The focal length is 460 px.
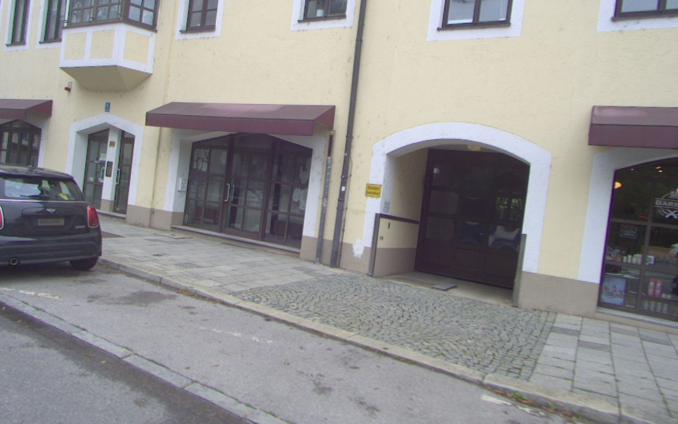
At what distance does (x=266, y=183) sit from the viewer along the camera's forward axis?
35.7 ft

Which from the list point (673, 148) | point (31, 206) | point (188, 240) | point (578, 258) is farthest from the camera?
point (188, 240)

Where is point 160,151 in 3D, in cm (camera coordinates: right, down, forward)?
(-476, -155, 1203)

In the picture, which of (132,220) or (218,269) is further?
(132,220)

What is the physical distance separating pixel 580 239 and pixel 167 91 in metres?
10.1

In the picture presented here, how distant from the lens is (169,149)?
11.9 m

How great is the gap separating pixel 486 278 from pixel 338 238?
161 inches

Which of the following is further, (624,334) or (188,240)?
(188,240)

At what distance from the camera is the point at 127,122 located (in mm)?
12510

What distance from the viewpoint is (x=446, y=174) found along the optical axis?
13835 mm

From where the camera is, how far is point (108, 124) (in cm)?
1306

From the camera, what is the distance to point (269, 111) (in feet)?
32.9

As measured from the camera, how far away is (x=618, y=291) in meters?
7.91

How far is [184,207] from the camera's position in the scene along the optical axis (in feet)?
39.6

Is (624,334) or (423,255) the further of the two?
(423,255)

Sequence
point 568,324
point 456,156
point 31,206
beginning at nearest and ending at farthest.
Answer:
point 31,206 < point 568,324 < point 456,156

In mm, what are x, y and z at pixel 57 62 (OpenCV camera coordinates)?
(-8892, -4531, 14060)

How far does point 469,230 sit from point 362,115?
32.9 ft

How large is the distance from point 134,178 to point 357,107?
6711 millimetres

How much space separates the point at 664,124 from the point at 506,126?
227 cm

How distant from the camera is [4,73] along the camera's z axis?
50.5 ft

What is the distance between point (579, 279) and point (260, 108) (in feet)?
23.1

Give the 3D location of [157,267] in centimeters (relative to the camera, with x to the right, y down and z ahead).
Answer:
(-289, 85, 719)
